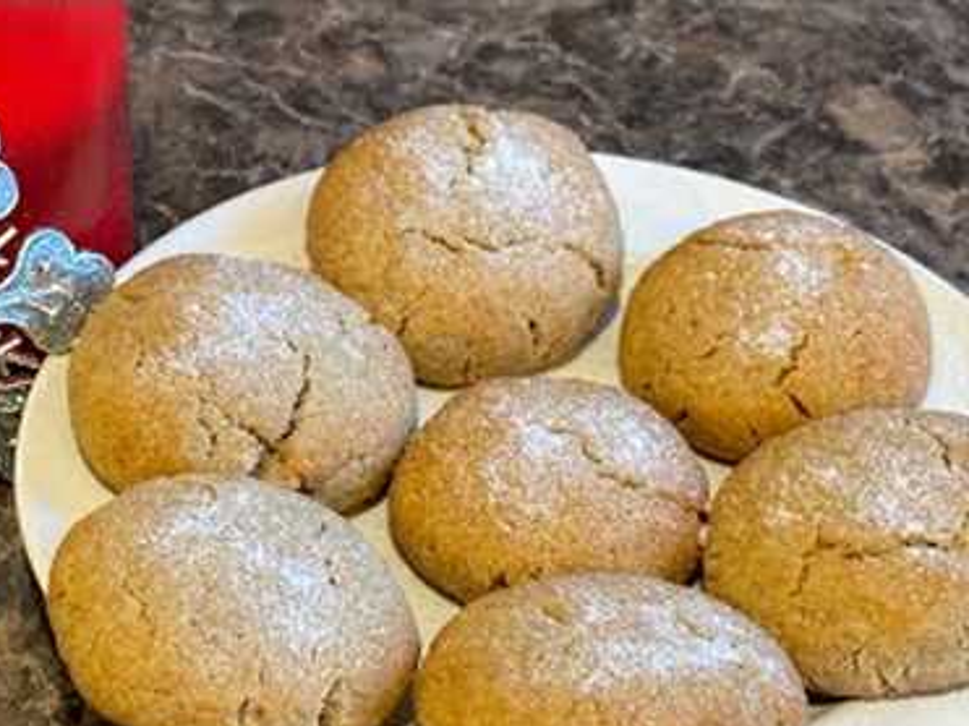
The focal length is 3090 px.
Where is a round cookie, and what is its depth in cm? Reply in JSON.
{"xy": [231, 622], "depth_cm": 51.4}
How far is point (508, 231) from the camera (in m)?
0.592
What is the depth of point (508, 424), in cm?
55.6
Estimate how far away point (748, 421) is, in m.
0.577
